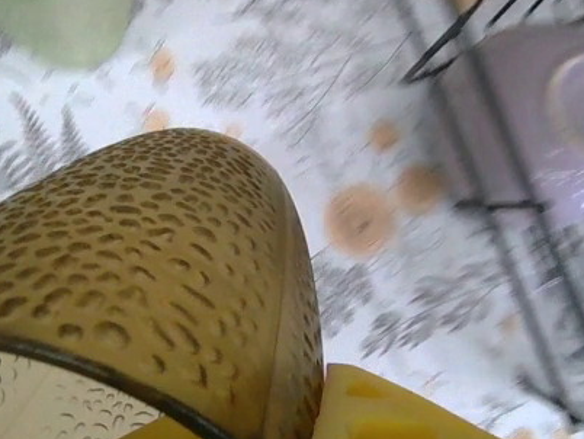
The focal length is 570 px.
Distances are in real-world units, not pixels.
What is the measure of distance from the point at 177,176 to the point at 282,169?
0.230 meters

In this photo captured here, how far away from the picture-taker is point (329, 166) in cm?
33.0

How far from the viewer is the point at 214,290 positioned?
75 mm

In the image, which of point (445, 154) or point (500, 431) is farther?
point (500, 431)

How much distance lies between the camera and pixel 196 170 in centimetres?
10.3

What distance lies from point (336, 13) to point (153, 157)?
0.876ft

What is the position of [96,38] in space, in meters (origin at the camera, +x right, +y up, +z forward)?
(-0.096, 0.089, 0.272)

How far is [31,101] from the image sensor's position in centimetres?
30.4

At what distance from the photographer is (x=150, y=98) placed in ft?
1.033

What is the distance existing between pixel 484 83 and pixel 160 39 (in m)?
0.179

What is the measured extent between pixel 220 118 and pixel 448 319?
17.7 cm

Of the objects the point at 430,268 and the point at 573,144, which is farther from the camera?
the point at 430,268

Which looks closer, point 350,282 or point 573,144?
point 573,144

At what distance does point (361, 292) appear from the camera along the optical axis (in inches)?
12.91

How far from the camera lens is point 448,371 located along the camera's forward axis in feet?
1.095

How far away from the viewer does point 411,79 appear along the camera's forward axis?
34.3 centimetres

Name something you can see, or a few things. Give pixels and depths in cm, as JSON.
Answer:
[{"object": "amber dimpled cup", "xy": [111, 278], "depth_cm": 6.7}]

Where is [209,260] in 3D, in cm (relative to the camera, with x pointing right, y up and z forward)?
(-1.1, -0.6, 8.0)
